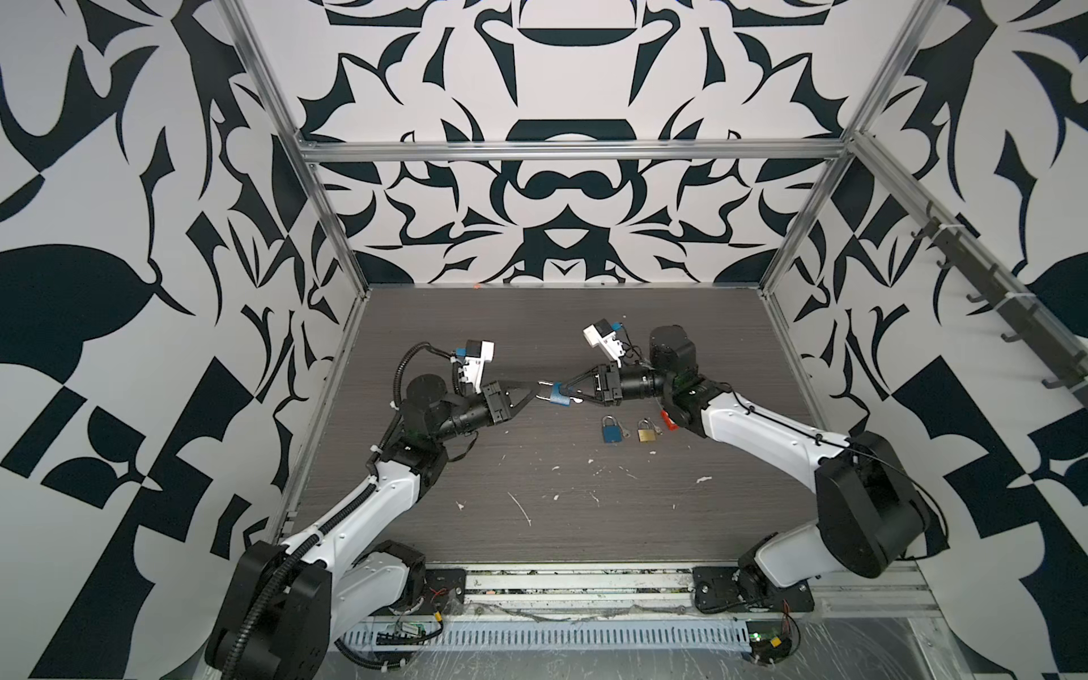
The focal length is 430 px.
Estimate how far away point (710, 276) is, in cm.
128.6
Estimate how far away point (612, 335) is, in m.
0.743
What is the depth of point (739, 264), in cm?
122.5
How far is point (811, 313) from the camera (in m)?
1.096
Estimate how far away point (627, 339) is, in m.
0.742
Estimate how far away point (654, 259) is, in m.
1.228
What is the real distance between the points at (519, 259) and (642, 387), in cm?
63.8
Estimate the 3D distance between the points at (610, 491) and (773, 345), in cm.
62.1
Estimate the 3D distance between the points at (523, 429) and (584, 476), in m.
0.168
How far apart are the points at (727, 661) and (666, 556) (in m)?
0.171
